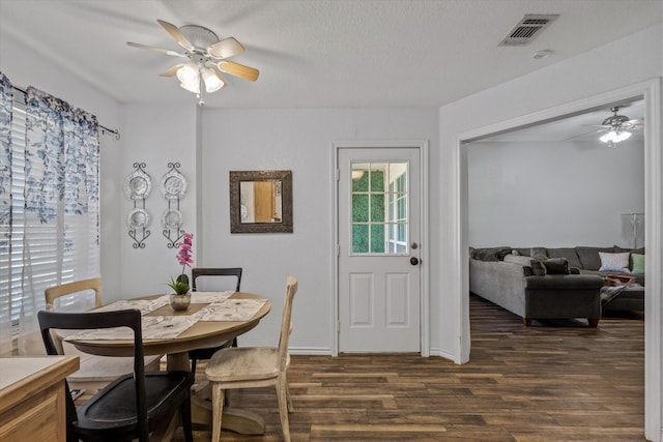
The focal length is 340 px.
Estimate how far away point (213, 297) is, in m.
2.443
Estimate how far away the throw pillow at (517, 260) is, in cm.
458.2
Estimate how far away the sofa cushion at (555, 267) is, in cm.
424.2
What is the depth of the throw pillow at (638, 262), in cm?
517.6
